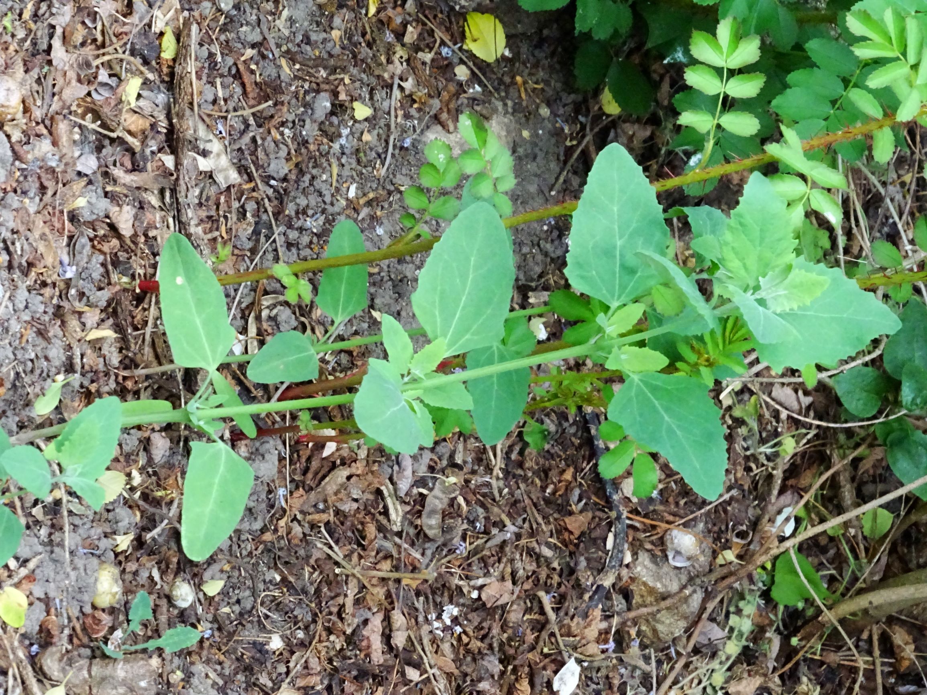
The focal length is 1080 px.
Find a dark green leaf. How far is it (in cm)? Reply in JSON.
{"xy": [193, 307], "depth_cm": 45.6}
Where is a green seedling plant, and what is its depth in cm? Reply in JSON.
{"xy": [135, 625], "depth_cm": 52.8}
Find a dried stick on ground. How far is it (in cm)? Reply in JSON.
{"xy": [187, 136], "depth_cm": 57.5}
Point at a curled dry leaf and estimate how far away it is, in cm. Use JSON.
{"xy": [438, 505], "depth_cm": 65.0}
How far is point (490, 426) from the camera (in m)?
0.49
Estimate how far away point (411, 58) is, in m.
0.68
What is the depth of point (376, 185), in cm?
64.9
